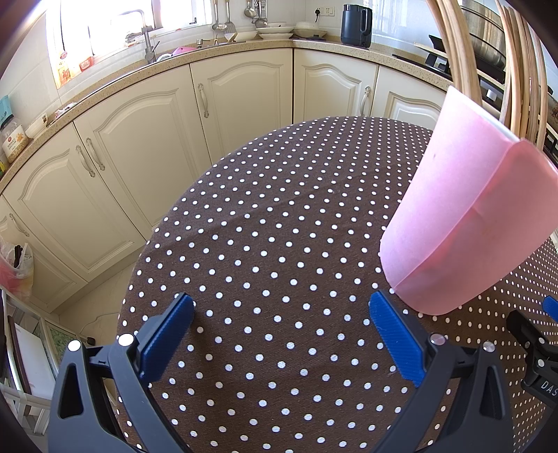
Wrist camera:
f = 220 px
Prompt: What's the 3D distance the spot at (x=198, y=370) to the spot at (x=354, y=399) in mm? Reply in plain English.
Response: The distance is about 84 mm.

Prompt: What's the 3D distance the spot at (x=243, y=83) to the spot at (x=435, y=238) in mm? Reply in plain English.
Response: The distance is about 858 mm.

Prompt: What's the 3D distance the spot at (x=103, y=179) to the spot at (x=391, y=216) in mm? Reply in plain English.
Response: The distance is about 867 mm.

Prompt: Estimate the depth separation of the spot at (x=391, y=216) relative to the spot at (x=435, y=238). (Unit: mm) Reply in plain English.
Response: That's about 72 mm.

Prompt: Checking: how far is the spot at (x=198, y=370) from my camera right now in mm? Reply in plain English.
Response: Roughly 89 mm.

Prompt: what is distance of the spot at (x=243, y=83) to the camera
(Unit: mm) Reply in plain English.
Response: 672 mm from the camera.

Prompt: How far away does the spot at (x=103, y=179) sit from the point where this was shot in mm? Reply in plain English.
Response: Approximately 566 mm.

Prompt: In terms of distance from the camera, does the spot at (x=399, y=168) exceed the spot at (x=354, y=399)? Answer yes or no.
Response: Yes

